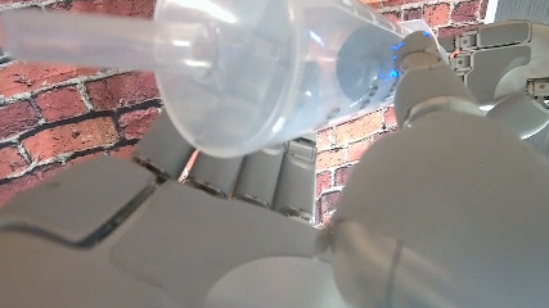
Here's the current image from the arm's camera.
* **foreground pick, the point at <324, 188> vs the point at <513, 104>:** The point at <513, 104>.
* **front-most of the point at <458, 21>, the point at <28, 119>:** The point at <28, 119>.
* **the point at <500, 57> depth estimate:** 30 cm.
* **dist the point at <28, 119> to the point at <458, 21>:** 115 cm.
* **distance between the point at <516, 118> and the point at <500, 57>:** 6 cm.
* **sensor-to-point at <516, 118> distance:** 29 cm.
